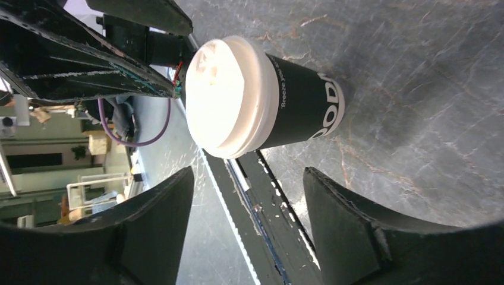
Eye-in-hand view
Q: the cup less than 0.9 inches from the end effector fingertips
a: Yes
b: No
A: b
